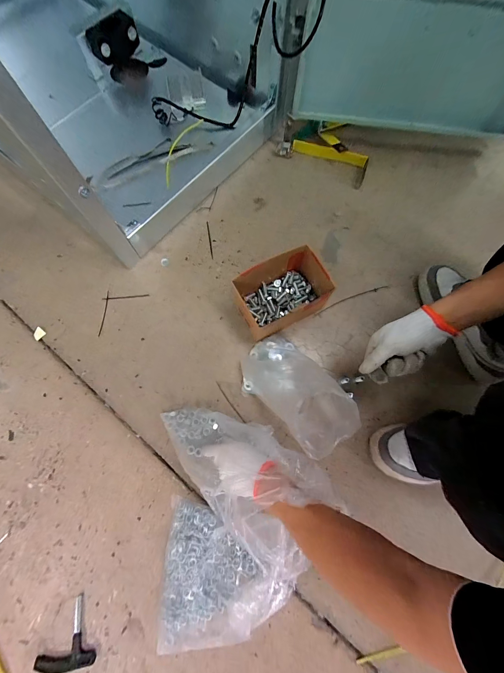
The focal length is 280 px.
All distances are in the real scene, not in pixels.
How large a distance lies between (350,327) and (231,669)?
67.0 centimetres

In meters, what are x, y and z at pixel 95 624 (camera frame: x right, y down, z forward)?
(-0.280, 0.515, 0.495)

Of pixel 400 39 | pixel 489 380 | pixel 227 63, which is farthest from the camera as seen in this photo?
pixel 227 63

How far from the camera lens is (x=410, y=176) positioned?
75.9cm

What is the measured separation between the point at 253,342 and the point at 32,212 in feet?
2.086

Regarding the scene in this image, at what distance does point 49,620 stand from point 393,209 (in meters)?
1.147

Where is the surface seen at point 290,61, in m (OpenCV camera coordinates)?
(0.082, -0.583, 0.586)

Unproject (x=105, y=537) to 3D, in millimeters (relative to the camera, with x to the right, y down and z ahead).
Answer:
(-280, 384, 529)

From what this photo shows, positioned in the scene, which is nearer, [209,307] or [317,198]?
[209,307]

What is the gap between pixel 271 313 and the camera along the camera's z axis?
0.630m

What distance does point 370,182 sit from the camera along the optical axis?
737 millimetres

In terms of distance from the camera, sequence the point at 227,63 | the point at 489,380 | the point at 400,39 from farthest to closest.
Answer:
1. the point at 227,63
2. the point at 400,39
3. the point at 489,380

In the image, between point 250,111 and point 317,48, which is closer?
point 317,48

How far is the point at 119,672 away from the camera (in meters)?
0.476

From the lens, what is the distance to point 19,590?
0.509 meters

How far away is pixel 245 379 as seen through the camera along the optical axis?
1.927 feet

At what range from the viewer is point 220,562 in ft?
1.670

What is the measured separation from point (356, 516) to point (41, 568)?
23.62 inches

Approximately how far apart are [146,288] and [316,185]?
20.63 inches

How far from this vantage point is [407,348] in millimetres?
420

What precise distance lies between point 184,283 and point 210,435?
0.353 m

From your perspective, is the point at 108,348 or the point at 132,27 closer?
the point at 108,348

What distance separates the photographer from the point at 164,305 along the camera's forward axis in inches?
25.37
